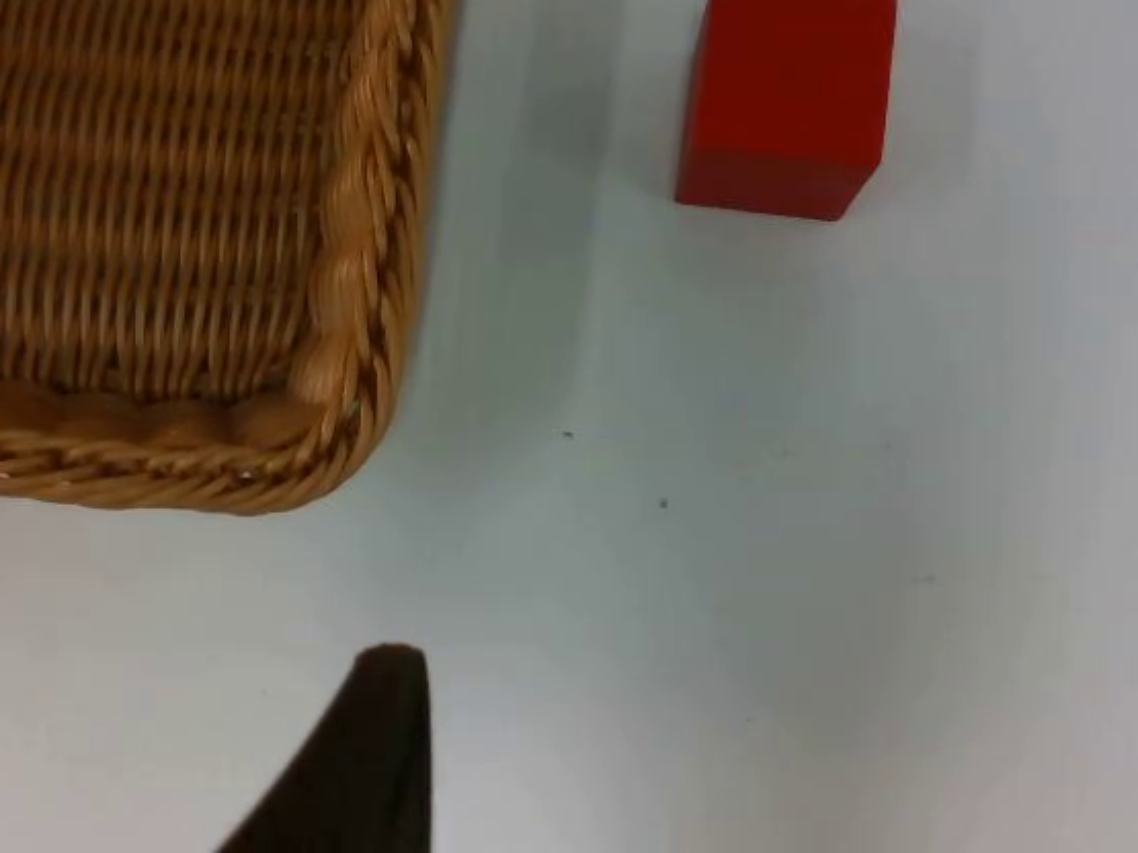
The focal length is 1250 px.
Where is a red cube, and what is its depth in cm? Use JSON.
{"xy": [788, 91], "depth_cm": 33.3}
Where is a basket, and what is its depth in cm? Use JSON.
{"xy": [368, 175], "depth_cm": 32.5}
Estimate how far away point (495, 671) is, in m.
0.352
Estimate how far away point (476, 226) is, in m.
0.381
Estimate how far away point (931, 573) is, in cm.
35.2
